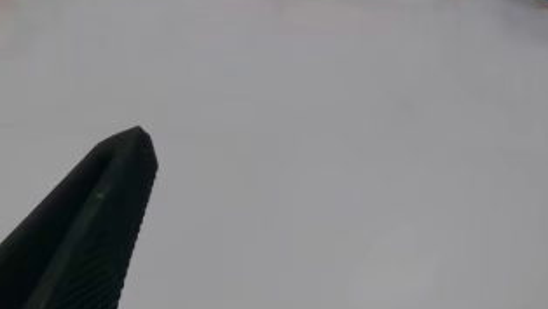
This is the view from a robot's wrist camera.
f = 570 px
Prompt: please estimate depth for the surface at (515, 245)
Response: Approximately 28.6 centimetres.

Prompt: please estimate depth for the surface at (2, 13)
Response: Approximately 43.8 centimetres.

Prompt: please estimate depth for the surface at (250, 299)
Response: Approximately 25.9 centimetres.

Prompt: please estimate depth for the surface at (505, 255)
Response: Approximately 28.1 centimetres.

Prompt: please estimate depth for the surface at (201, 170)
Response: Approximately 32.1 centimetres.

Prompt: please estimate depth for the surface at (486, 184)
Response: Approximately 31.9 centimetres.

